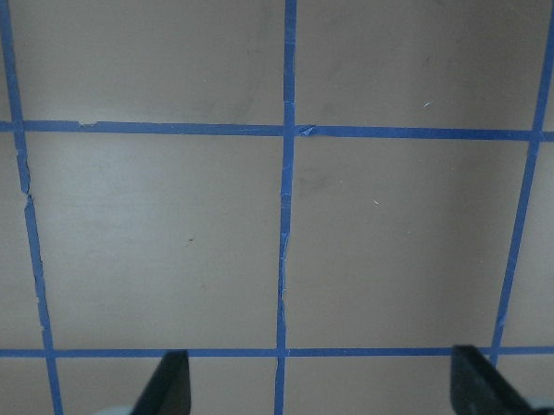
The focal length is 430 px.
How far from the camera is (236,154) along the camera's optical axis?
0.399 meters

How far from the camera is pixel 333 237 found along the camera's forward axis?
1.397 feet

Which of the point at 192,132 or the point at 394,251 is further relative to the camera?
the point at 394,251

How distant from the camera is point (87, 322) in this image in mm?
445

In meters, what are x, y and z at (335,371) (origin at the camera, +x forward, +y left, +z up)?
(0.471, -0.064, -0.180)

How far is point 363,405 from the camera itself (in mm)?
485

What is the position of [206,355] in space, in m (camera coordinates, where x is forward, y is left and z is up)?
(0.460, 0.075, -0.157)

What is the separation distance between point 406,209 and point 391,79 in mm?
125

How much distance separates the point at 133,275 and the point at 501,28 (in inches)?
16.24

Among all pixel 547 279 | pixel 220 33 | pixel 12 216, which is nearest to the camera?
pixel 220 33

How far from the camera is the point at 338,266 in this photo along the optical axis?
1.426ft

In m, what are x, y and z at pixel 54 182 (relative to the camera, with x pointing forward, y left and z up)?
(0.402, 0.206, 0.023)

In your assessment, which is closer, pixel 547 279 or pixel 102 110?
pixel 102 110

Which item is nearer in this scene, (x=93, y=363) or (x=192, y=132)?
(x=192, y=132)

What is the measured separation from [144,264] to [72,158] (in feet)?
0.392

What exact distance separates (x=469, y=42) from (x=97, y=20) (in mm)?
322

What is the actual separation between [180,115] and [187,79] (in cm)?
3.2

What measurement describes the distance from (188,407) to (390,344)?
361 mm

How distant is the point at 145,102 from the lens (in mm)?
383

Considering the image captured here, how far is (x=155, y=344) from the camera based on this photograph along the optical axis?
0.454 metres

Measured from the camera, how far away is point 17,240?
41.6 cm

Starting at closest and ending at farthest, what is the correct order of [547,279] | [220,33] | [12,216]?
1. [220,33]
2. [12,216]
3. [547,279]

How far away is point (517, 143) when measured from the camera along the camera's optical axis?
40.3 centimetres
